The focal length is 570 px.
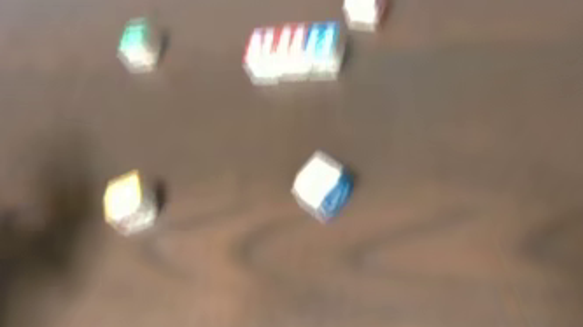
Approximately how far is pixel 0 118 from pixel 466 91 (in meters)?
0.514

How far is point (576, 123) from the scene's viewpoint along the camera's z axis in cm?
44.0

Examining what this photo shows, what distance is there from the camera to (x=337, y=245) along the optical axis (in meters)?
0.456

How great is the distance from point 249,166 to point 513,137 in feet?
0.772

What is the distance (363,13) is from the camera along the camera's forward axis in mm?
567

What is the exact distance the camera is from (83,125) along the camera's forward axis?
0.638 meters

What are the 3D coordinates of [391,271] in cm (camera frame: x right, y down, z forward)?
(7.7, 8.4, 42.7)

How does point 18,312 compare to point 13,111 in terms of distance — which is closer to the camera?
point 18,312

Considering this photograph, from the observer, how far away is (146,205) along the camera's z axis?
0.521 metres

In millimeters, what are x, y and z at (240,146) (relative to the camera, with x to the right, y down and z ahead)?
(-45, -15, 549)

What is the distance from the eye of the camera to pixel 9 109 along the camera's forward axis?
2.273 ft

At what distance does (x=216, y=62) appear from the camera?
2.046 feet

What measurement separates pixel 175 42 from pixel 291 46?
0.554 feet

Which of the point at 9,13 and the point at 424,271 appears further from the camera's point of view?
the point at 9,13

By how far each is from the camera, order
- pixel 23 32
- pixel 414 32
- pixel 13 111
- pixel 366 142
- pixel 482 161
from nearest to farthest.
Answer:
pixel 482 161, pixel 366 142, pixel 414 32, pixel 13 111, pixel 23 32

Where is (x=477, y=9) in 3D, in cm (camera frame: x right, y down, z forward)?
(18.1, -15.0, 54.4)

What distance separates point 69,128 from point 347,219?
1.109ft

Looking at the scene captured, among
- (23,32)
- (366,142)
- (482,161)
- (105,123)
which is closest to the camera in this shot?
(482,161)

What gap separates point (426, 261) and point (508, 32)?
241 millimetres

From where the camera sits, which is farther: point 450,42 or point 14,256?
point 14,256

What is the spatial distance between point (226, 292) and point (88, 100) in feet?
0.996

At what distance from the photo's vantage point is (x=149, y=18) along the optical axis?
0.704 meters

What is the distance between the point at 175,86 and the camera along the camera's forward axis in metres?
0.623
